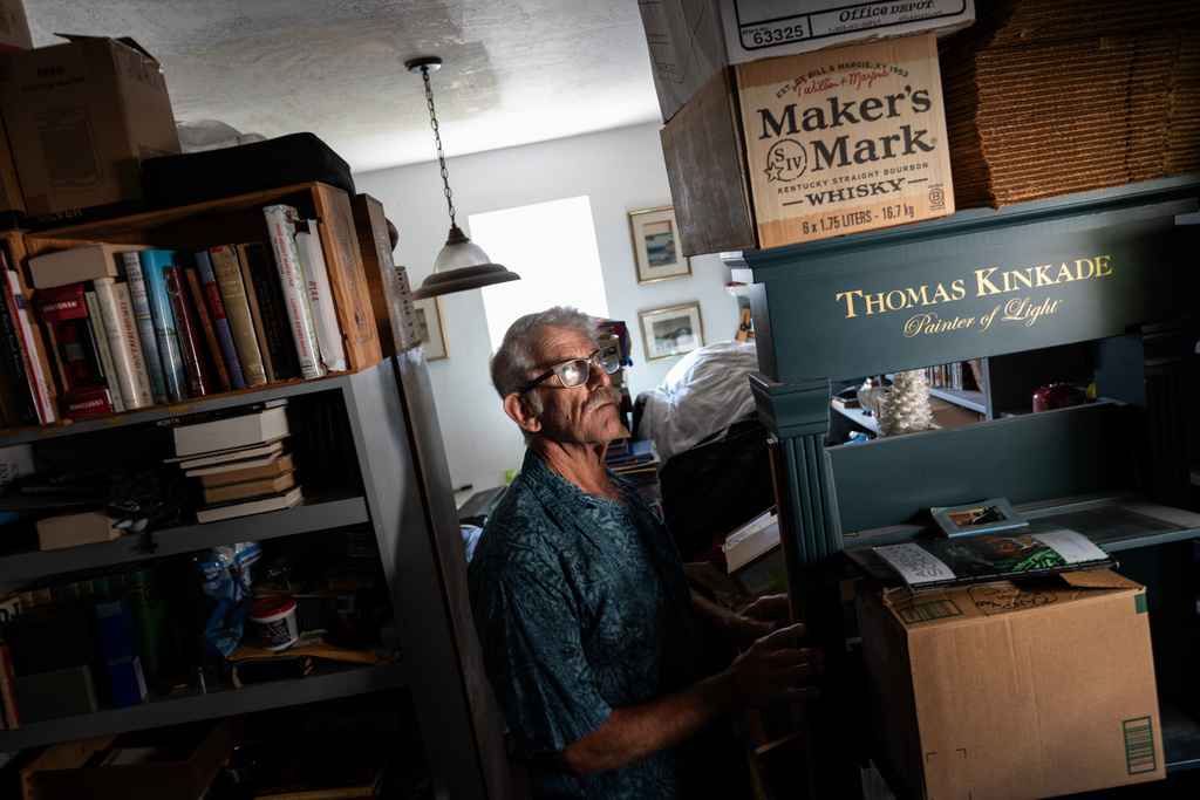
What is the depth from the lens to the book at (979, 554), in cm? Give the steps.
Edges: (891, 567), (1094, 543)
True size across the view ≈ 29.3 cm
Size in pixels = √((1094 - 891)² + (567 - 543)²) = 204 px
Focal length ≈ 800 px
Depth = focal length · true size / size in pixels = 800 · 29.3 / 204 = 114.9 cm
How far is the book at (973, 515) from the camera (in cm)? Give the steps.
Edges: (936, 522), (1016, 511)
True size across the view ≈ 12.8 cm
Size in pixels = √((1016 - 936)² + (522 - 511)²) = 81 px
Depth = focal length · true size / size in pixels = 800 · 12.8 / 81 = 126.4 cm
